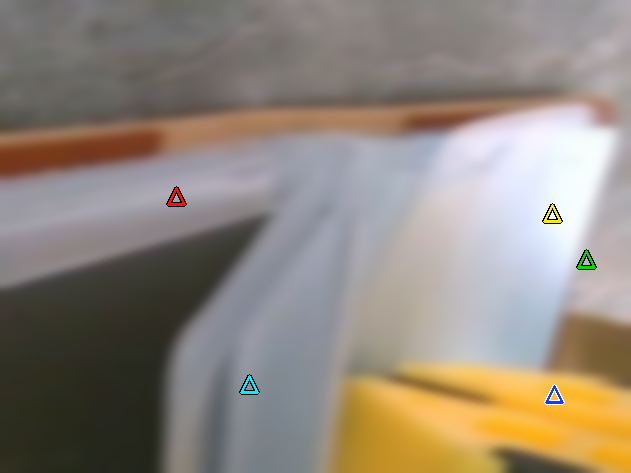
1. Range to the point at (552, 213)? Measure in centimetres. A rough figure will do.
17
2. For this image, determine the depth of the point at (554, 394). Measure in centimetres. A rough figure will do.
14
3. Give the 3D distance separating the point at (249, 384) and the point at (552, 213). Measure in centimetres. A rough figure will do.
10
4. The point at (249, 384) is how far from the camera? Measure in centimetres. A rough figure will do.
9
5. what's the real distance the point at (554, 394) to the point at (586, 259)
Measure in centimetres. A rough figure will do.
6
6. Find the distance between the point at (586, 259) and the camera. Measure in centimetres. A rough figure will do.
20
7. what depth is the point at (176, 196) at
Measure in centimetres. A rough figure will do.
10
